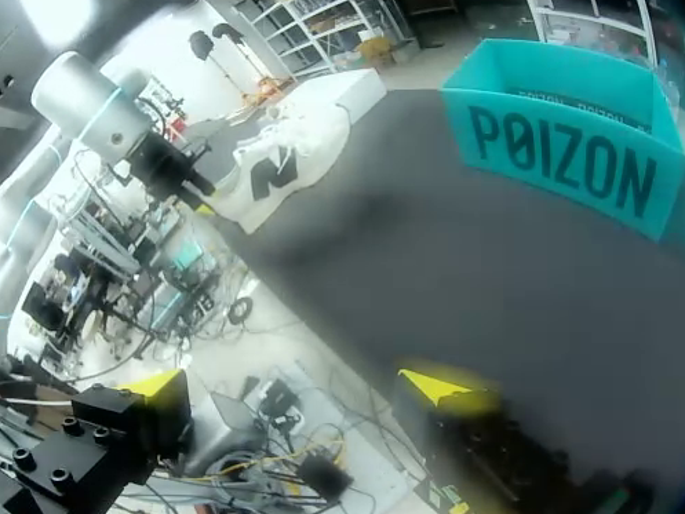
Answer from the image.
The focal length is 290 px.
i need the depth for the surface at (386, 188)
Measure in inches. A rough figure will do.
22
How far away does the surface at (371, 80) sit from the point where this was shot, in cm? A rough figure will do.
77
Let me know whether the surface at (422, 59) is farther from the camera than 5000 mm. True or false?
False
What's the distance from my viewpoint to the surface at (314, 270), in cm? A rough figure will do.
52
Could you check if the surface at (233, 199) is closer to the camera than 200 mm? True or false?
False
